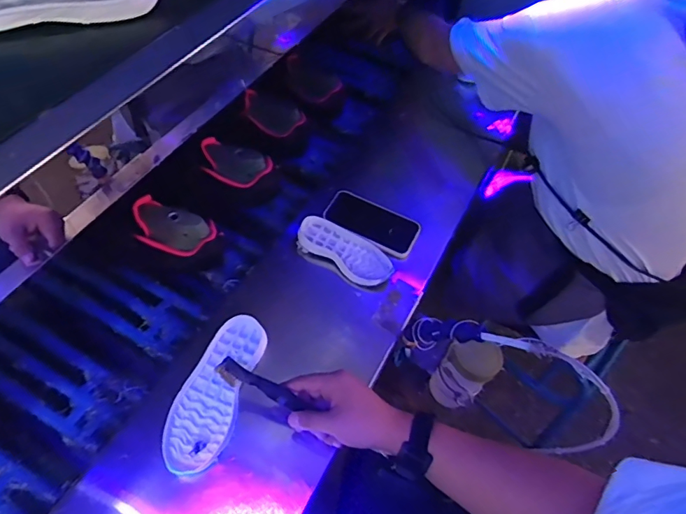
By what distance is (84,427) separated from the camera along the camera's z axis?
2.041 ft

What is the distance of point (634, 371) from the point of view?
143.0 cm

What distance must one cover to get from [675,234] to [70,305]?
969mm

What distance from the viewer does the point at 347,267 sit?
73.2 centimetres

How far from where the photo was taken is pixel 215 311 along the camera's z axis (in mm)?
727

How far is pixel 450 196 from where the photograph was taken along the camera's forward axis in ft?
3.220

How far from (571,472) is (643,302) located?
40.7 centimetres

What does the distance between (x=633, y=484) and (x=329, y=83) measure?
0.818 meters

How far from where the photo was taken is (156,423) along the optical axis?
1.945 feet

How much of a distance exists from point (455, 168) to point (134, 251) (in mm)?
611

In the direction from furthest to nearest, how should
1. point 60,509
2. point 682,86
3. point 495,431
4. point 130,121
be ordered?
point 495,431 > point 130,121 > point 682,86 > point 60,509

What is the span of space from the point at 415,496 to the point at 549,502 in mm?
235

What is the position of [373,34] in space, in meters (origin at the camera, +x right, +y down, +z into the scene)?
(0.076, -0.553, 1.167)

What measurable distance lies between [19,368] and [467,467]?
619 mm

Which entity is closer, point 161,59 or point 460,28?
point 161,59

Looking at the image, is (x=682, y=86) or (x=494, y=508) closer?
(x=494, y=508)

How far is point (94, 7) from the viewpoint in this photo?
0.488m

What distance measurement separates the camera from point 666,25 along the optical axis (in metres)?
0.613

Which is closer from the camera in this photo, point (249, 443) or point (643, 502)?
point (643, 502)

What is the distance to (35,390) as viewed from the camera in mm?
655

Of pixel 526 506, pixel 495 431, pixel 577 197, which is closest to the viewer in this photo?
pixel 526 506

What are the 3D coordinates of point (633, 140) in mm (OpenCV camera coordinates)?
(430, -173, 697)

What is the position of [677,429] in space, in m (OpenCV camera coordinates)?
(0.988, 0.509, 1.400)
